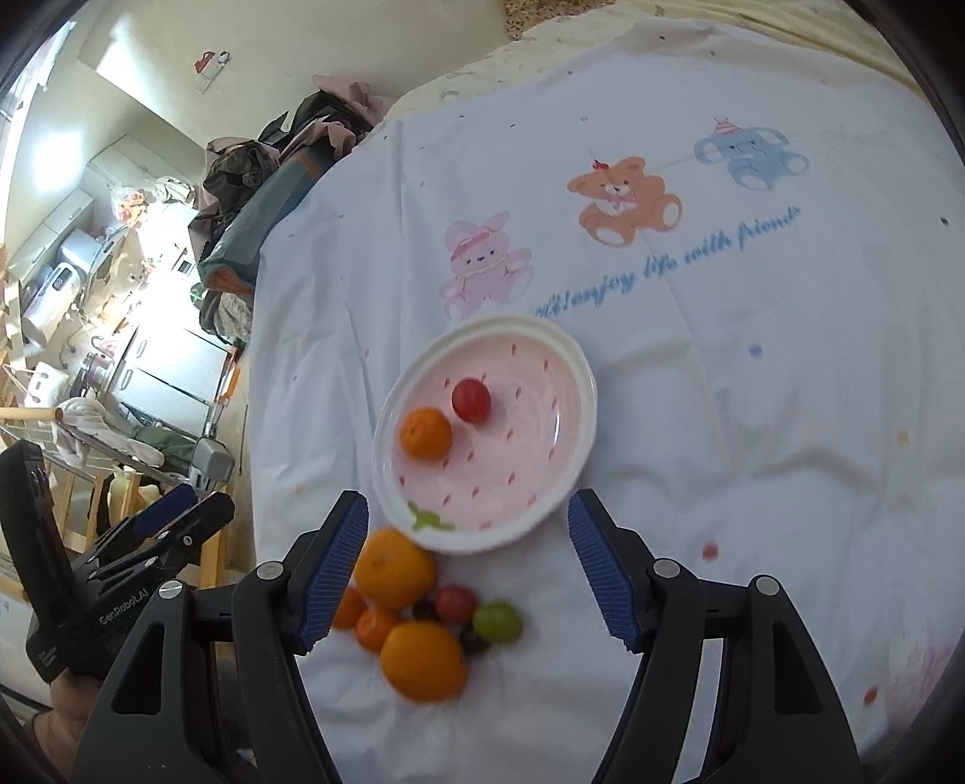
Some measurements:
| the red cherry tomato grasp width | 3.4 centimetres. |
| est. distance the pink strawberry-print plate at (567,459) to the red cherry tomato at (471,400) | 9.3 centimetres. |
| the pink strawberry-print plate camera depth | 24.0 centimetres. |
